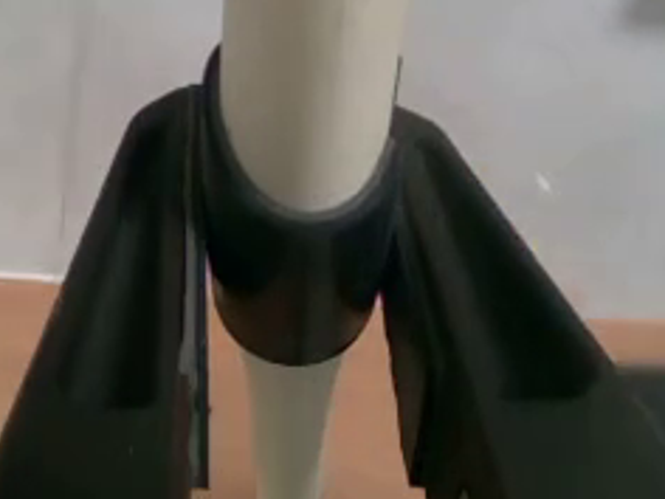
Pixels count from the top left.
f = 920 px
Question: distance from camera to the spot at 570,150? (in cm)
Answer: 84.1cm

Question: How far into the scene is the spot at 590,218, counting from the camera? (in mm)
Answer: 900mm

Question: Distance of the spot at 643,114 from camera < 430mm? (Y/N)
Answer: N

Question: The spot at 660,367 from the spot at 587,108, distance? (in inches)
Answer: 10.5in

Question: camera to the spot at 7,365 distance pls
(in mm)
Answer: 663mm

